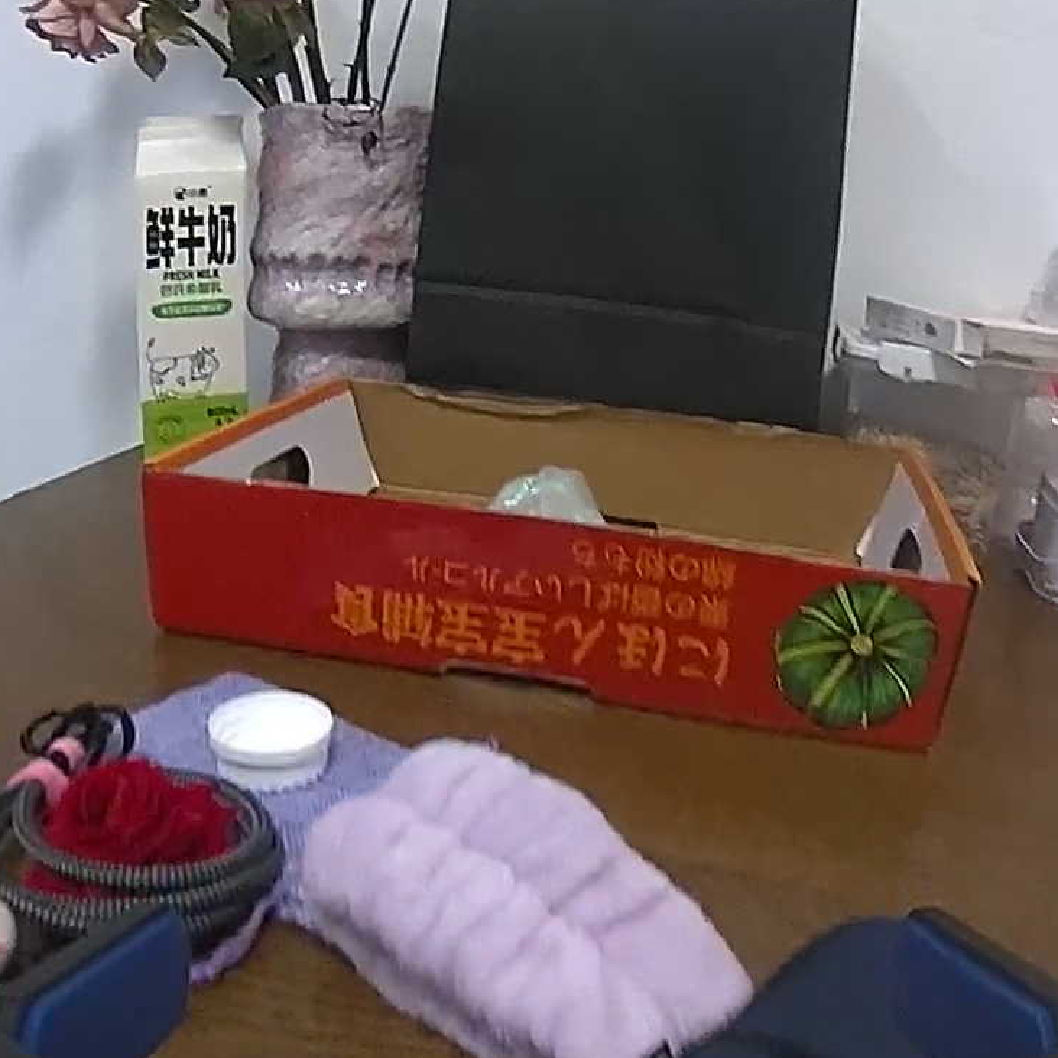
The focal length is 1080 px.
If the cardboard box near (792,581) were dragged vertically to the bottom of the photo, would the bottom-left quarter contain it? no
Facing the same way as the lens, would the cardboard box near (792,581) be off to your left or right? right
